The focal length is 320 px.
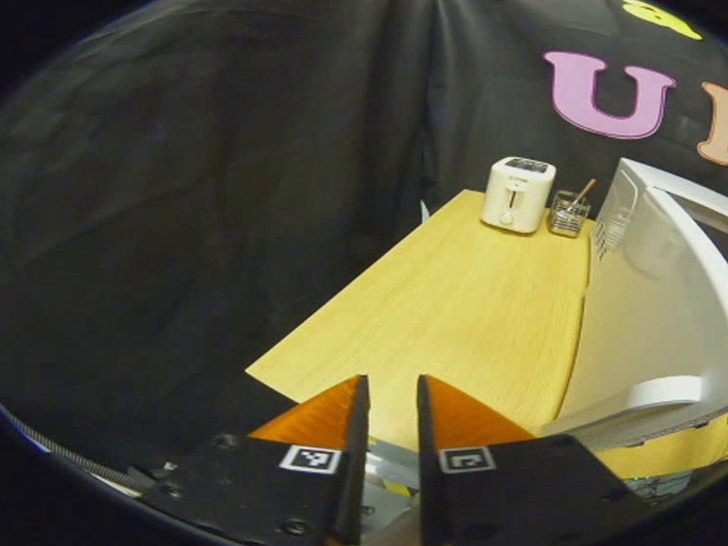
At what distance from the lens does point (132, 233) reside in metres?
0.311

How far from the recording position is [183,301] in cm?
41.3

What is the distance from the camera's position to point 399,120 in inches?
24.21

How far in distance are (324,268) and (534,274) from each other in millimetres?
406

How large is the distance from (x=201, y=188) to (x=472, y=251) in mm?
449

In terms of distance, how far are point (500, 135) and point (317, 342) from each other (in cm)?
66.9

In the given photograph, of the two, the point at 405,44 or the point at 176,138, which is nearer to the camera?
the point at 176,138

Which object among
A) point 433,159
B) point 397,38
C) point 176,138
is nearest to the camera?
point 176,138

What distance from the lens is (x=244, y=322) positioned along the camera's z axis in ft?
1.736

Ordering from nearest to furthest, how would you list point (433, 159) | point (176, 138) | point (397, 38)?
1. point (176, 138)
2. point (397, 38)
3. point (433, 159)

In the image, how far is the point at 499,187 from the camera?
51.5 centimetres

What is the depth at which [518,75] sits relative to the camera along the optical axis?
0.512 m

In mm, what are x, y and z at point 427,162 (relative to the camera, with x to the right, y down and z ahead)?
(165, -340, 771)

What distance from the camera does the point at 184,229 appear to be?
37.2cm

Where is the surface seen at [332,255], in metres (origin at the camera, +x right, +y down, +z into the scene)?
(-0.066, -0.042, 0.636)

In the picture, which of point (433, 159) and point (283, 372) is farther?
point (433, 159)

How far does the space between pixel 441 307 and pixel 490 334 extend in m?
0.079

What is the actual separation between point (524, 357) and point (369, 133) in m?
0.525

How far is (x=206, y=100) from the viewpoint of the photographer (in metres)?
0.301

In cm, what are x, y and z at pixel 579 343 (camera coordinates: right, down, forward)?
(27.2, 10.5, 31.6)

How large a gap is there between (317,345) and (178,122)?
0.364 meters

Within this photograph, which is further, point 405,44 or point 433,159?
point 433,159

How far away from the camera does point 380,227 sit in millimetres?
767
